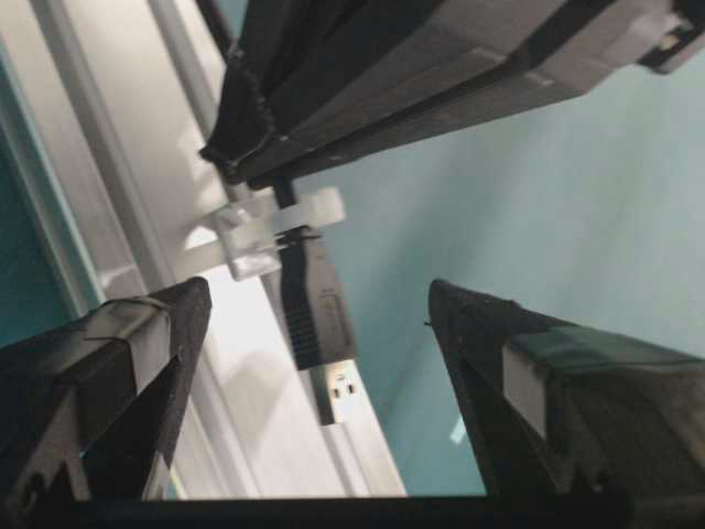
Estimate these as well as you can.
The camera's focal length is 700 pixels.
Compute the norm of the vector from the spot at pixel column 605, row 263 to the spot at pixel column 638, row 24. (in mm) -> 206 mm
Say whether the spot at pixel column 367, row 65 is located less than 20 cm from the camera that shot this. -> yep
